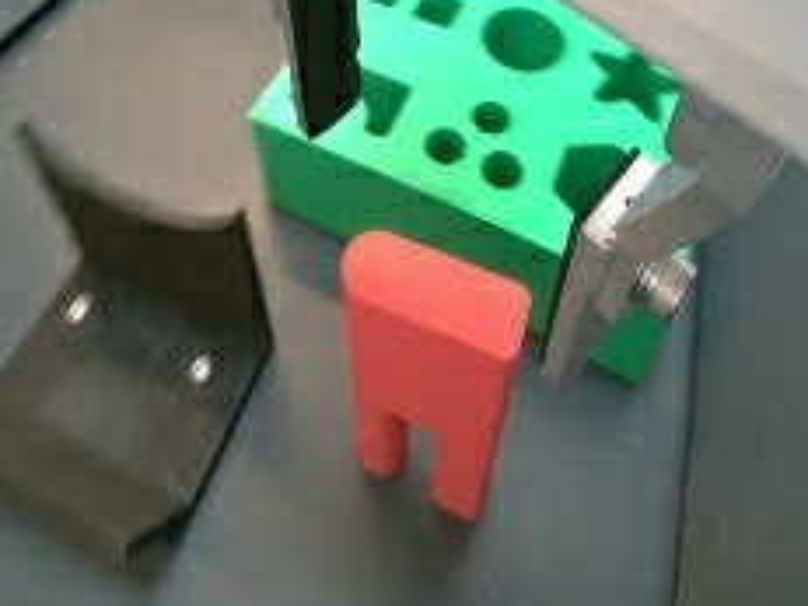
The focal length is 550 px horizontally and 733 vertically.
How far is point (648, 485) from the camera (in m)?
0.255
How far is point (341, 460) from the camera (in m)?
0.259
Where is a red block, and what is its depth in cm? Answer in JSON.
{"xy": [435, 338], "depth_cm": 17.3}
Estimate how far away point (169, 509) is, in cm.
23.2
